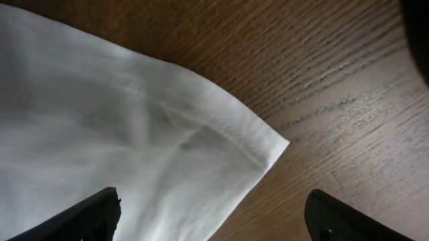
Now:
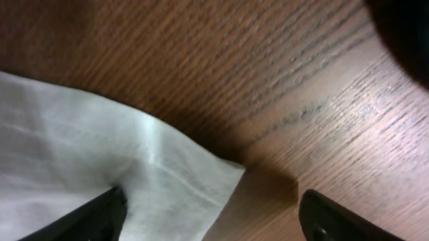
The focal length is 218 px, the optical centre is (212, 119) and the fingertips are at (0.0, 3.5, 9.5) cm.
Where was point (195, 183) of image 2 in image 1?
[250, 149]
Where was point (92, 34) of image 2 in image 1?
[188, 20]
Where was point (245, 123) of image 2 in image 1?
[294, 105]
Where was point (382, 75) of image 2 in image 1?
[406, 80]
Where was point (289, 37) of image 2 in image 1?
[340, 41]
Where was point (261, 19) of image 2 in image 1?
[322, 25]
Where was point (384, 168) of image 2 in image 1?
[395, 155]
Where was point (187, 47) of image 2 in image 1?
[261, 39]
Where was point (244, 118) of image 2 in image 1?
[294, 102]
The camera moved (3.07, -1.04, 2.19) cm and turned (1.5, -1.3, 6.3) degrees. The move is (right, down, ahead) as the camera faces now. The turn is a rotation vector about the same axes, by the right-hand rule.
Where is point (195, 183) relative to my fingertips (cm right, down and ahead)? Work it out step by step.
Same point in image 1: (250, 149)
Lens distortion: small
Corrected for the turn = (250, 149) rotated by (-1.5, 1.3, -6.3) degrees = (259, 150)
Disparity in x = 259 − 195 = 64 px
Pixels from centre = 259 − 212 = 47 px
Depth = (focal length × move right − pixels from centre × move ahead) / disparity = (218 × 3.07 − 47 × 2.19) / 64 = (669.26 − 102.93) / 64 = 566.33 / 64 = 8.8 cm
Right of the camera = (x − centre x) × depth / focal length = (195 − 212) × 8.8 / 218 = -0.7 cm
Down from the camera = (y − centre y) × depth / focal length = (183 − 119) × 8.8 / 218 = 2.6 cm
Offset = (right, down, depth) − fingertips = (-0.7, 2.6, 8.8) − (0.0, 3.5, 9.5) = (-0.7, -0.9, -0.7) cm
Would closing now pinch that exact spot? maybe
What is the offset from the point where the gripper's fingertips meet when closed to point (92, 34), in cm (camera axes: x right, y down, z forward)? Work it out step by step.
Same point in image 1: (188, 20)
Lens distortion: small
Corrected for the turn = (188, 20) rotated by (-1.5, 1.3, -6.3) degrees = (183, 30)
Disparity in x = 183 − 92 = 91 px
Pixels from centre = 183 − 212 = -29 px
Depth = (focal length × move right − pixels from centre × move ahead) / disparity = (218 × 3.07 − (-29) × 2.19) / 91 = (669.26 − (-63.51)) / 91 = 732.77 / 91 = 8.1 cm
Right of the camera = (x − centre x) × depth / focal length = (92 − 212) × 8.1 / 218 = -4.5 cm
Down from the camera = (y − centre y) × depth / focal length = (34 − 119) × 8.1 / 218 = -3.2 cm
Offset = (right, down, depth) − fingertips = (-4.5, -3.2, 8.1) − (0.0, 3.5, 9.5) = (-4.5, -6.7, -1.4) cm
Would closing now pinch that exact spot? no
